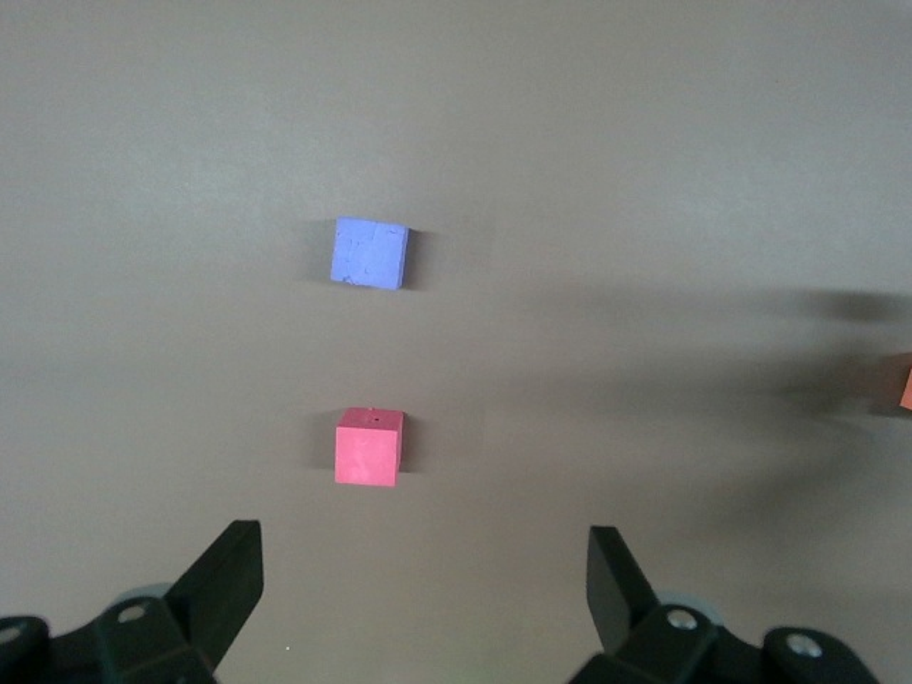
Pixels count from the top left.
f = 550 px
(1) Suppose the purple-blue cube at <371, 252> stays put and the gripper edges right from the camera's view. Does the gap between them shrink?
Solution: No
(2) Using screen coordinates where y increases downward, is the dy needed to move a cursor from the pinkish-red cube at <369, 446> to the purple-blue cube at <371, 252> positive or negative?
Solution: Negative
